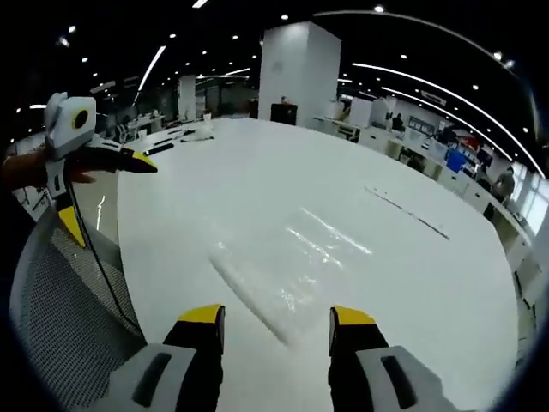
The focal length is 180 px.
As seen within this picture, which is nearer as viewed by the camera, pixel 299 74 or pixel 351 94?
pixel 299 74

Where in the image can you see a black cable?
(99,257)

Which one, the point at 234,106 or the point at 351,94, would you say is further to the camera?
the point at 234,106

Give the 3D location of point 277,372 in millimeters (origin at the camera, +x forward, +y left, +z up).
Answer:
(136, -2, -158)

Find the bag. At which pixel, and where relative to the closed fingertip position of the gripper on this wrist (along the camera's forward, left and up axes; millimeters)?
(296, 262), offset (132, -20, -8)

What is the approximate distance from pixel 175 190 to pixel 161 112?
5676mm

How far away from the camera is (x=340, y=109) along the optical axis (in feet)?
6.807

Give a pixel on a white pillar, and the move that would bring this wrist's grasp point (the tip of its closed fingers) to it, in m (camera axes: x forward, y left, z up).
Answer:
[296, 73], offset (1.776, -0.281, 2.066)

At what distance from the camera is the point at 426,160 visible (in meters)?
2.964

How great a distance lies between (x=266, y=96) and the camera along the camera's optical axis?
2394 mm

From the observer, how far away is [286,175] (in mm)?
498

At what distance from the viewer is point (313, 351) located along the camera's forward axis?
15.7 cm

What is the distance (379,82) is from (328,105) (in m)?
3.481

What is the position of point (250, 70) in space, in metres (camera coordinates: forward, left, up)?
(3.892, 0.722, 4.248)

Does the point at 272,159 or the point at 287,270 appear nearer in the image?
the point at 287,270

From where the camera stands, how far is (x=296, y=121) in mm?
2311

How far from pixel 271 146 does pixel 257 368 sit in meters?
0.757

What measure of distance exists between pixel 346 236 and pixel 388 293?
0.130 metres

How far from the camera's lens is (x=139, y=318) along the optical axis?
6.17 inches

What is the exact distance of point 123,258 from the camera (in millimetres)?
223
